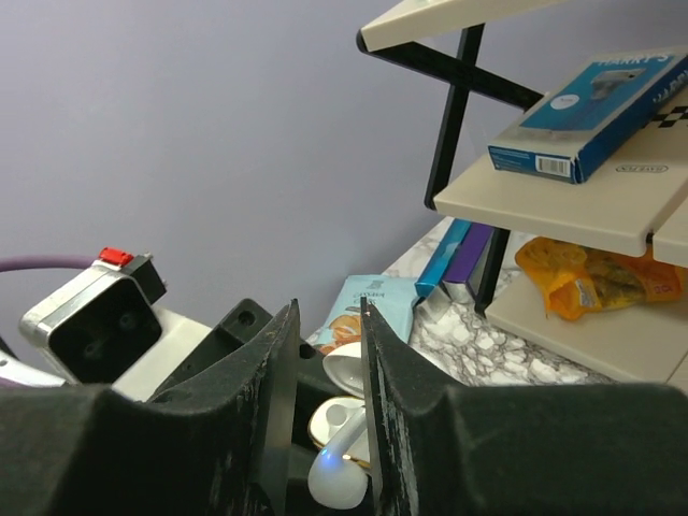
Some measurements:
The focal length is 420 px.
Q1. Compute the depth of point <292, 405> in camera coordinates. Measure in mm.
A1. Estimated at 126 mm.

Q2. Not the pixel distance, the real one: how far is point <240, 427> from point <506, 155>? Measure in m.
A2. My estimate is 0.455 m.

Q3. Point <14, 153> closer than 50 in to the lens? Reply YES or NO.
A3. YES

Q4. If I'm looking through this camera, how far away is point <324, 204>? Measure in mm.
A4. Depth: 784 mm.

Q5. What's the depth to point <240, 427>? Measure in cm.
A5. The depth is 6.9 cm.

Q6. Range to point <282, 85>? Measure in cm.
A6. About 68.9 cm from the camera.

